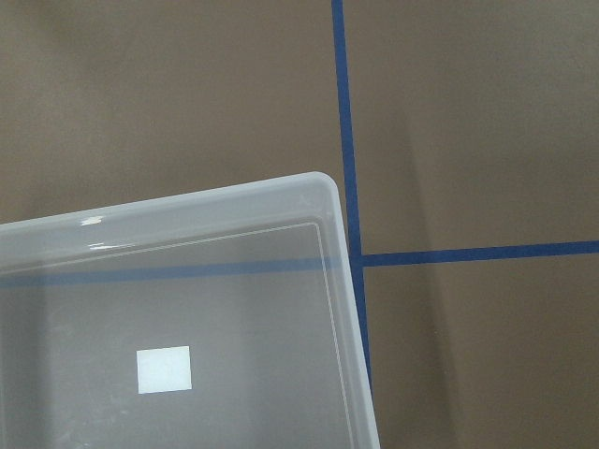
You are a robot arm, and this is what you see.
(1) does the camera sit more than 50 centimetres from the surface at [414, 270]
Solution: No.
(2) Say the depth of the surface at [233, 136].
Solution: 38.6 centimetres.
(3) camera to the surface at [122, 344] distance pls
Solution: 36.8 centimetres.
(4) What's the depth of the surface at [550, 47] in this frame?
Solution: 37.8 centimetres.
(5) If I'm looking through this camera, how far away is the surface at [121, 424]?
Solution: 35.9 centimetres.
